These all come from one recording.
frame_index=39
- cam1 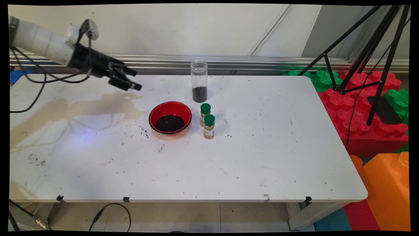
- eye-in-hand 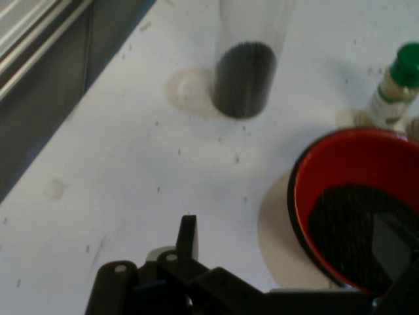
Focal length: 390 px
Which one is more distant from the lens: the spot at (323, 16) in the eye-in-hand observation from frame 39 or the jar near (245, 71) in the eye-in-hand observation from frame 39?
The spot at (323, 16) in the eye-in-hand observation from frame 39.

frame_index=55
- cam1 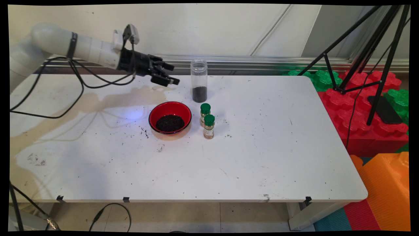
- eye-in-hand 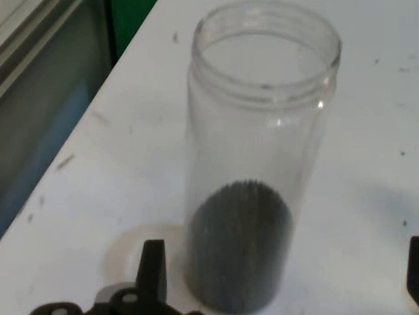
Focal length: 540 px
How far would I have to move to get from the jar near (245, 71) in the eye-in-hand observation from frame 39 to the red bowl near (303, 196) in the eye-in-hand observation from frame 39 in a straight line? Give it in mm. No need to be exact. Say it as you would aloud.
One hundred twenty-seven millimetres.

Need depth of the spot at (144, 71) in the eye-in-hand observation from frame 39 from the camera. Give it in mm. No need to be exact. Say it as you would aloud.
Four hundred sixty-four millimetres.

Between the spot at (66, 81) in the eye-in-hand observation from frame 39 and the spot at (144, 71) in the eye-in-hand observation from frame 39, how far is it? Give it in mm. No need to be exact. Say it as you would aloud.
Three hundred fifty-nine millimetres.

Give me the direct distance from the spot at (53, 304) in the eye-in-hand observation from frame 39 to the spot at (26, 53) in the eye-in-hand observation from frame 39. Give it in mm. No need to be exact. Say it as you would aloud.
Three hundred forty millimetres.

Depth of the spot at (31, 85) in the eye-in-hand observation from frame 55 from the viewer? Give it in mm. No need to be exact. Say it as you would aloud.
Seven hundred fifty-six millimetres.

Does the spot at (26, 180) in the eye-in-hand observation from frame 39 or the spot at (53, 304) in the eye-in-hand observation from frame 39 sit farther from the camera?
The spot at (26, 180) in the eye-in-hand observation from frame 39.

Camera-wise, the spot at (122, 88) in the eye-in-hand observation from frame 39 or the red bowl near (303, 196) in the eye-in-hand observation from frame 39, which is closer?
The red bowl near (303, 196) in the eye-in-hand observation from frame 39.

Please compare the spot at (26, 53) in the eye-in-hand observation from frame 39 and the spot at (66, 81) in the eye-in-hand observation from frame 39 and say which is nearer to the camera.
The spot at (26, 53) in the eye-in-hand observation from frame 39.

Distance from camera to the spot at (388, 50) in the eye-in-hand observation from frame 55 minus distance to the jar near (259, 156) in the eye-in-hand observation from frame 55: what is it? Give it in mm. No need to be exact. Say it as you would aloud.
Two hundred ninety-five millimetres.

